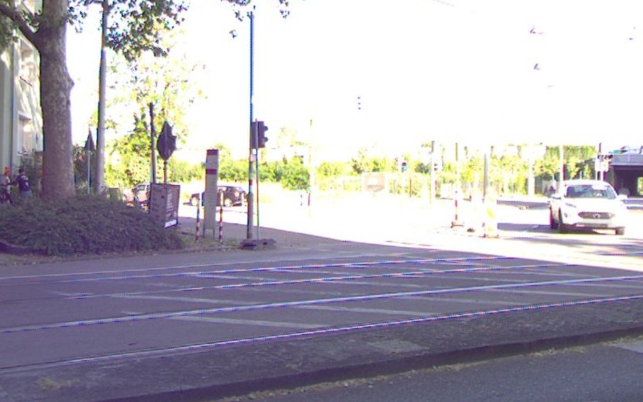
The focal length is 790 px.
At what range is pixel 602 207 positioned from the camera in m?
26.5

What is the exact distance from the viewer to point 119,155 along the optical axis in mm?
62707

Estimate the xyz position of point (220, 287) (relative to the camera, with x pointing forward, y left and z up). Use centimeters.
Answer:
(981, 127, -104)

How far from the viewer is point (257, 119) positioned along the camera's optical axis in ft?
61.2

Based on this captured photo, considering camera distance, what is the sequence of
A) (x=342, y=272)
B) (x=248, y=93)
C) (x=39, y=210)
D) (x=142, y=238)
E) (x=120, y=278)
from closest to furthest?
(x=120, y=278) < (x=342, y=272) < (x=39, y=210) < (x=142, y=238) < (x=248, y=93)

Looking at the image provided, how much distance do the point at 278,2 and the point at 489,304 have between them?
18.3 metres

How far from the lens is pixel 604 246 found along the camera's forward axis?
18.9 metres

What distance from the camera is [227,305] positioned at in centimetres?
863

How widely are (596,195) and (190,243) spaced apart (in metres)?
14.7

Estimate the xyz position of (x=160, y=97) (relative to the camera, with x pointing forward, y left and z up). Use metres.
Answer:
(59.08, 12.31, 7.63)

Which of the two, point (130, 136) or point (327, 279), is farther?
point (130, 136)

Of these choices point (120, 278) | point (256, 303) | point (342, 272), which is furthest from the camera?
point (342, 272)

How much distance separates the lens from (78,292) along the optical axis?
29.1 ft

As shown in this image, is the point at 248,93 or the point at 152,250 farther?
the point at 248,93

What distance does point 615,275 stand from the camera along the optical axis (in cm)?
1292

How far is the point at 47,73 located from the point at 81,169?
1418 centimetres

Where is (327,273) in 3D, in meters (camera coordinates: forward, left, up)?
(11.77, -0.05, -1.02)

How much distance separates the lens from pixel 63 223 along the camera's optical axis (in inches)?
606

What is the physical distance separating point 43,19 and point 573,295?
13.2m

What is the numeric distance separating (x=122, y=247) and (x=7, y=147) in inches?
578

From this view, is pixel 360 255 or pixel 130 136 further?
pixel 130 136

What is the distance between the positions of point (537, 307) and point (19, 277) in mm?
6309

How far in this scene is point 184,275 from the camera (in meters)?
10.8
